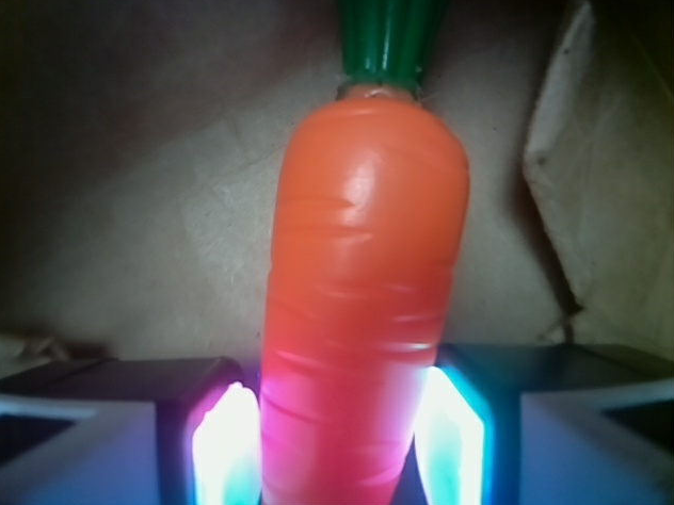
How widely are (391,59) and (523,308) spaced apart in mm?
59

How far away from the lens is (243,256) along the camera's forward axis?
0.247ft

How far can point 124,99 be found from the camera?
0.070 meters

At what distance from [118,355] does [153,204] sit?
0.034m

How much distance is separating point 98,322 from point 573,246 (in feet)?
0.336

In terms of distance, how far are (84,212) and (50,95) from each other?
1.00 inches

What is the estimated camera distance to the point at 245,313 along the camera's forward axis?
0.074 m

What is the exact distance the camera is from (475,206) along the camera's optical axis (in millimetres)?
79

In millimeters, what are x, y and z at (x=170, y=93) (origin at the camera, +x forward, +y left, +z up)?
(72, 36, 34)

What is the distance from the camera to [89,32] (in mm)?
62

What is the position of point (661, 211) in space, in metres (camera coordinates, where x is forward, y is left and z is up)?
(0.071, -0.070, 0.009)

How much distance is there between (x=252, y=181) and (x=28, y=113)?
0.049 m

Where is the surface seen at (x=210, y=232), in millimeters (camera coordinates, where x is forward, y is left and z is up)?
(76, 28, 4)

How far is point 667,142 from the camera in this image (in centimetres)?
7.2

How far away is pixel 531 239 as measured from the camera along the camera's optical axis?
0.258 feet

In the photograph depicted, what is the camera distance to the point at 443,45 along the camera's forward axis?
7.8cm

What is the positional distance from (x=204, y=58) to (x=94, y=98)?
0.024 metres

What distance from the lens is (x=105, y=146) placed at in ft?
0.236
